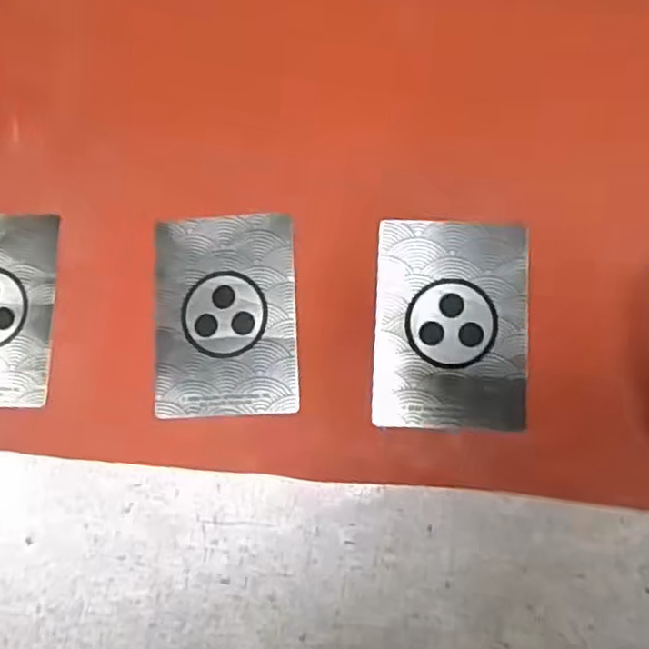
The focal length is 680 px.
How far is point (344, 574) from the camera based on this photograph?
28.6 centimetres

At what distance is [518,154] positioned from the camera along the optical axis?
286 millimetres

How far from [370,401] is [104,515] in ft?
0.416

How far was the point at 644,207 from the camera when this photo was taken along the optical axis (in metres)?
0.276

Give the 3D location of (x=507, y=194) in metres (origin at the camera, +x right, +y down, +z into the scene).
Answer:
(0.077, -0.055, 0.288)

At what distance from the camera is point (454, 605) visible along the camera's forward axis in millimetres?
280

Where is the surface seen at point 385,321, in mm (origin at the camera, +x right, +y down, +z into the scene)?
(26, -1, 290)

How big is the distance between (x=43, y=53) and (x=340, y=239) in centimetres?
16.8

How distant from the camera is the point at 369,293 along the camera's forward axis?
0.960 feet

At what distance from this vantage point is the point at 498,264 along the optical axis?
287mm

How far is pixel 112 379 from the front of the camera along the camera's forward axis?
300mm

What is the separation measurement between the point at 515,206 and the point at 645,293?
0.206 feet

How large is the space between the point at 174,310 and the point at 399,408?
10.6 centimetres

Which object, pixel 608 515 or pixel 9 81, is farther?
pixel 9 81

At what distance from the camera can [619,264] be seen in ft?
0.912

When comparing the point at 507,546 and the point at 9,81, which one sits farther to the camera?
the point at 9,81

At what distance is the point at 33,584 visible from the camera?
0.298 meters

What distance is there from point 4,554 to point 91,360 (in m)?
0.093

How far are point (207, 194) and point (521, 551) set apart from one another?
0.671ft

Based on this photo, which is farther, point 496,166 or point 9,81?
point 9,81

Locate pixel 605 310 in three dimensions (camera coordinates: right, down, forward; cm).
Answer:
(11.5, -0.6, 27.9)
